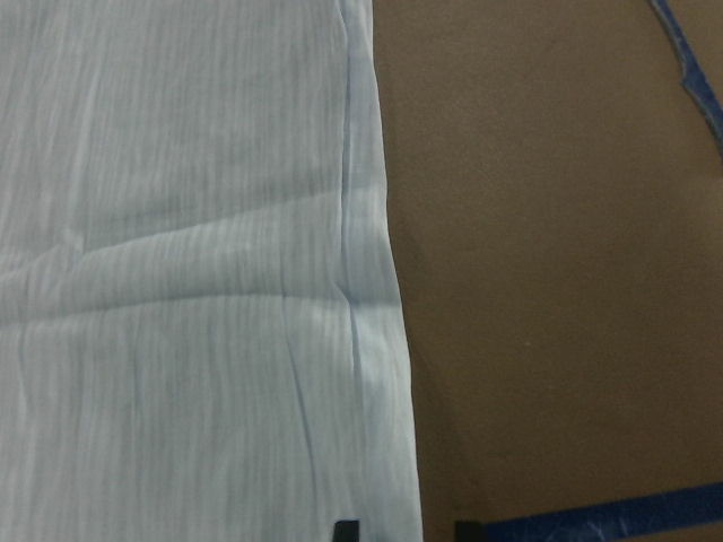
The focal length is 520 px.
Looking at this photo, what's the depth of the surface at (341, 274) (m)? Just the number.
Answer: 0.188
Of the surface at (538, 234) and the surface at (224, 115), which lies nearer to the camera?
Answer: surface at (538, 234)
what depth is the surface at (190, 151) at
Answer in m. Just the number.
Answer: 0.221
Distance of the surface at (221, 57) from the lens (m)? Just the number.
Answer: 0.236
